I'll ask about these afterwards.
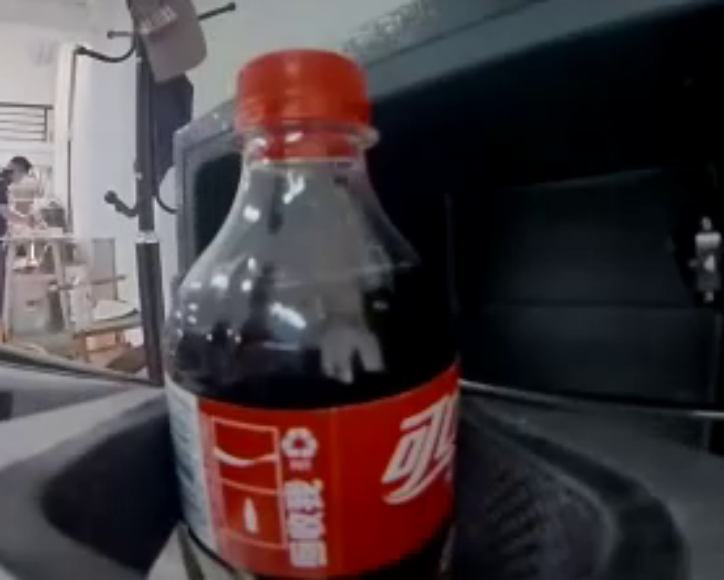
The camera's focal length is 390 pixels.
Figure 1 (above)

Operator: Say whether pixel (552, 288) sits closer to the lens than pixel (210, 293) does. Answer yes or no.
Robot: no
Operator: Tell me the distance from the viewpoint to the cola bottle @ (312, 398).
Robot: 5.9 cm
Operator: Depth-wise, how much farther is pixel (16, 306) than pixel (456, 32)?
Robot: 233.8 cm
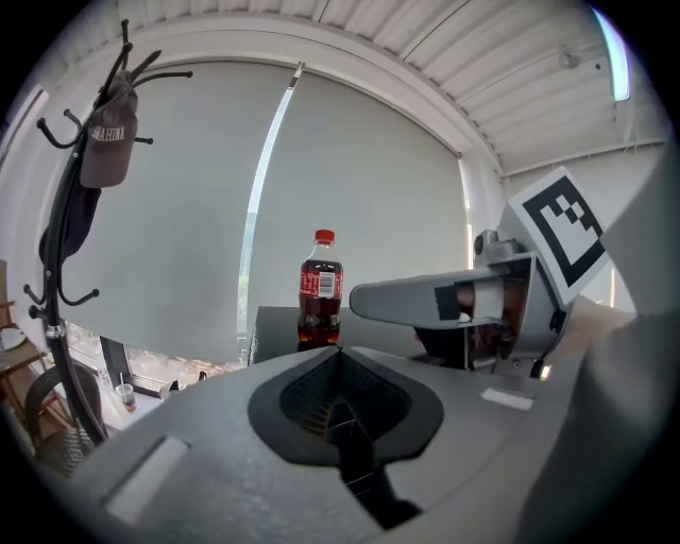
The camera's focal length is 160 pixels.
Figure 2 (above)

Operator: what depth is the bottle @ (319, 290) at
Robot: 20.5 cm
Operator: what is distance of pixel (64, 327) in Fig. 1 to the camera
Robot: 270.2 cm
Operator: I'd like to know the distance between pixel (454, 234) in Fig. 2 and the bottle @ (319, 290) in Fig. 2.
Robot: 146.4 cm
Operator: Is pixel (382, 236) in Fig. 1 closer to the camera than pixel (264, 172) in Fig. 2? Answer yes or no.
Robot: yes
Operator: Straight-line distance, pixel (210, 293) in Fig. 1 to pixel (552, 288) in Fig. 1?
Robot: 41.3 cm
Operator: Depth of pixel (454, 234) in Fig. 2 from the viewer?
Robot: 120.4 cm
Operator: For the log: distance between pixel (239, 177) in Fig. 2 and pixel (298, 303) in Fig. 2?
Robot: 62.4 cm
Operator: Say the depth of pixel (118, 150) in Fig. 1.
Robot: 197.5 cm
